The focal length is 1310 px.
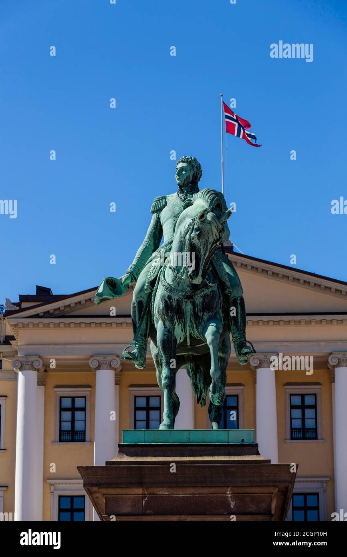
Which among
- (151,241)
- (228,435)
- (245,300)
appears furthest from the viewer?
(245,300)

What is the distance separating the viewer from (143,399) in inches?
2466

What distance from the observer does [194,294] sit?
1488 cm

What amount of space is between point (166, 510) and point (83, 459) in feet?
160

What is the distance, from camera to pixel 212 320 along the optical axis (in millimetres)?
14906

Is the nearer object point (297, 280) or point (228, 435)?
point (228, 435)

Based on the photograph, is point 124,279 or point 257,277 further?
point 257,277

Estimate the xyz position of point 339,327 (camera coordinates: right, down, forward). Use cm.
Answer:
(776, 229, 6119)

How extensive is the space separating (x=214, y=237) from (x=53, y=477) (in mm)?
48412

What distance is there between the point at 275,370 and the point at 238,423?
3.07m

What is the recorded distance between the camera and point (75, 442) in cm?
6184

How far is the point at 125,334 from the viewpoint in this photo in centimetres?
6147

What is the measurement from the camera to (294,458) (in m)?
61.6

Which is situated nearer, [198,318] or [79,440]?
[198,318]

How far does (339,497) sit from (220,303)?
4643cm

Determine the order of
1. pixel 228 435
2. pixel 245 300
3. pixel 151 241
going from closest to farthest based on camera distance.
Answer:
pixel 228 435 → pixel 151 241 → pixel 245 300

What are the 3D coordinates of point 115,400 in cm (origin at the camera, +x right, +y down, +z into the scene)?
(-273, 574, 6141)

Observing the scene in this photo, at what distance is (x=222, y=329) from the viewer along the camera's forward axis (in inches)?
598

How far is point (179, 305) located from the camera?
48.8ft

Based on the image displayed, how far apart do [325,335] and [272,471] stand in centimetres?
4840

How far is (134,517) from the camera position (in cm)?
1331

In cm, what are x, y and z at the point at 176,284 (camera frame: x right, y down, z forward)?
(4, 7, 1486)
